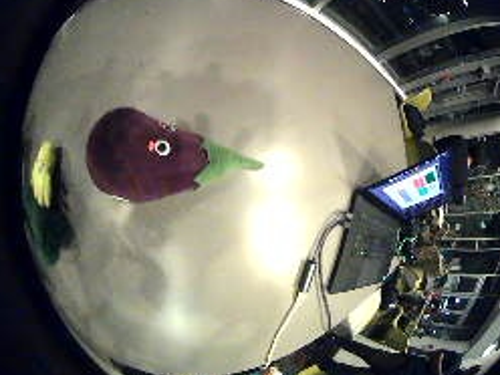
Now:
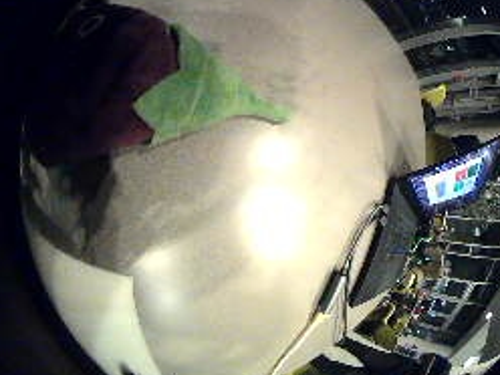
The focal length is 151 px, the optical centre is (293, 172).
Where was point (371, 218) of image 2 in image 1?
[335, 223]
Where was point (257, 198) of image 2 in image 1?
[249, 213]
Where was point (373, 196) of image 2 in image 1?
[338, 206]
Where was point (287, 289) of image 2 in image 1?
[272, 270]
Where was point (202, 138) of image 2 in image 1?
[218, 183]
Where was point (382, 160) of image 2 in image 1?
[343, 178]
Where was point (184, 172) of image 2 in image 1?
[210, 202]
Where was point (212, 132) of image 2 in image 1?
[223, 180]
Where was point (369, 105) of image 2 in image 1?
[330, 138]
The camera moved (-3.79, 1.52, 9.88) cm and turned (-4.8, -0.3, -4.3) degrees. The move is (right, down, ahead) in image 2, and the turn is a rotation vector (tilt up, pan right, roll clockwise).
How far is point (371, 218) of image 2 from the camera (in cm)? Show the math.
Match in image 1: (335, 223)
Lens distortion: too large to triangulate
Depth by eye ≈ 22.2 cm
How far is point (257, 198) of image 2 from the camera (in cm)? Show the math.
Match in image 1: (249, 213)
Lens distortion: small
Without the rotation = (249, 213) rotated by (4.8, 0.3, 4.3) degrees = (248, 196)
Parallax in x = 248 − 257 = -9 px, too small to triangulate
Depth by eye ≈ 11.9 cm
